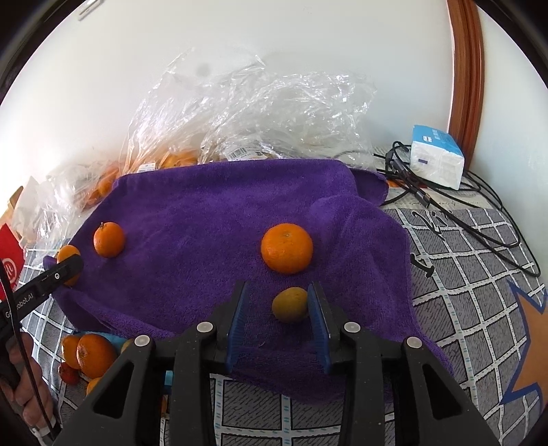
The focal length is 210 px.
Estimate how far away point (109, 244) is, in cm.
17.4
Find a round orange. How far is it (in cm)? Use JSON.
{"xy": [286, 245], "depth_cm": 14.9}
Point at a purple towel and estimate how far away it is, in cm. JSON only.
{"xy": [195, 225], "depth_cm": 21.3}
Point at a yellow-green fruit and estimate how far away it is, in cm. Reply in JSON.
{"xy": [290, 307], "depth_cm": 12.2}
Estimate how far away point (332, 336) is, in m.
0.071
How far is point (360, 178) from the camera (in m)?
0.217
